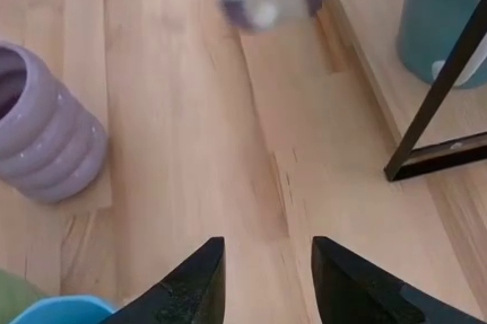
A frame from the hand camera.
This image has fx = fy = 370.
Which side of the ringed purple mug at pixel <6, 119>, right or left from the camera's view, is nearer to the blue mug at pixel <440, 2> for a hand to reach in? Answer: right
Measured horizontally, which is nearer the left border of the photo: the ringed purple mug at pixel <6, 119> or the blue mug at pixel <440, 2>? Answer: the ringed purple mug
Counting pixel rows from the top of the image, which of the ringed purple mug at pixel <6, 119> or the blue mug at pixel <440, 2> has the lower row index? Answer: the blue mug
